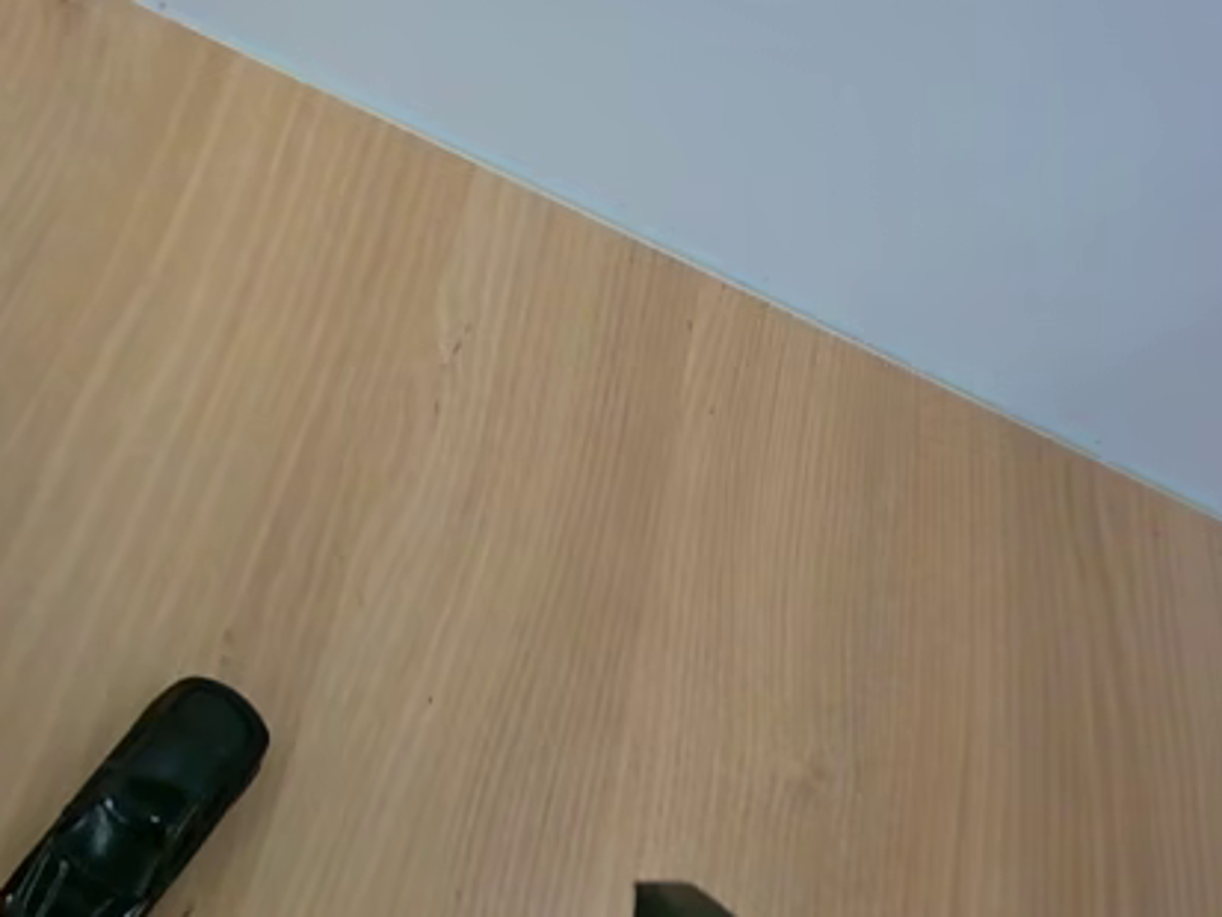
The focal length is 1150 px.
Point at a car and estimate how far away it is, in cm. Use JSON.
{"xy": [78, 897], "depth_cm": 22.9}
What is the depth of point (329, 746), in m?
0.277
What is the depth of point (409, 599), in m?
0.300
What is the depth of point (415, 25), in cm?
33.2
